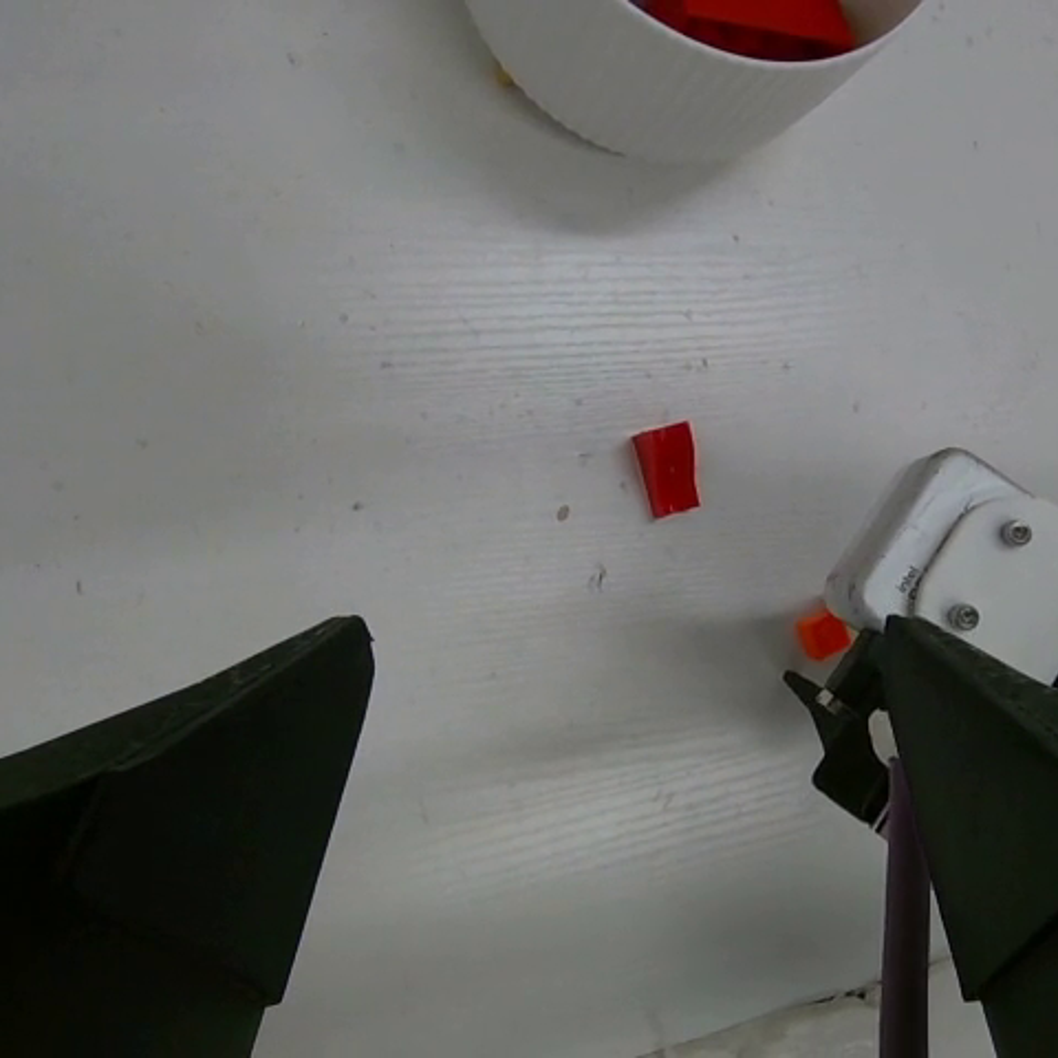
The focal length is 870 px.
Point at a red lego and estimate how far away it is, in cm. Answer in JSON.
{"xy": [664, 450], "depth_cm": 30.9}
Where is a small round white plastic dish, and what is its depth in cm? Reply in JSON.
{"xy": [620, 78], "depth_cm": 25.4}
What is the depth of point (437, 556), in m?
0.298
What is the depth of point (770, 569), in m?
0.341
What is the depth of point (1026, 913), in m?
0.093
